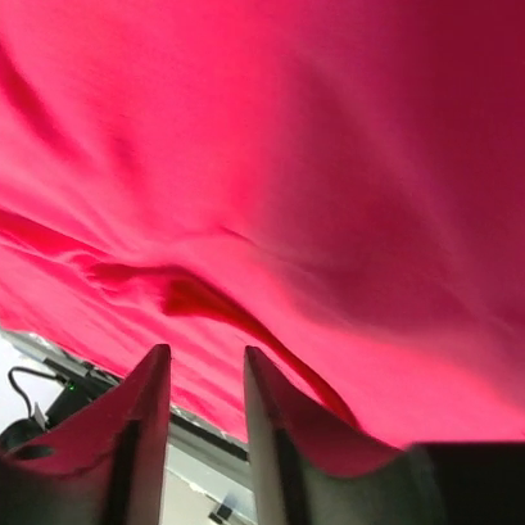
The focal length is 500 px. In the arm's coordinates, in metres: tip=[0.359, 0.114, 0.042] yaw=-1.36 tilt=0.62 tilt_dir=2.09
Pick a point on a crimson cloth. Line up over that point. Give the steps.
Crimson cloth: at (351, 173)
Spot straight below the gripper: (250, 291)
Error right in the picture: about 0.018 m
Error up in the picture: about 0.067 m
Picture right, in the arm's axes = (cos(yaw), sin(yaw)) = (cos(-1.36), sin(-1.36)) = (0.209, -0.978)
Picture up, in the arm's axes = (-sin(yaw), cos(yaw)) = (0.978, 0.209)
Move = error right * picture right + error up * picture up = 0.018 * (0.209, -0.978) + 0.067 * (0.978, 0.209) = (0.069, -0.004) m
New position = tip + move = (0.359, 0.114) + (0.069, -0.004) = (0.428, 0.110) m
Distance to move = sqrt(0.069^2 + (-0.004)^2) = 0.069 m
Lined up before moving (within 0.02 m)? 0.069 >= 0.02, so no
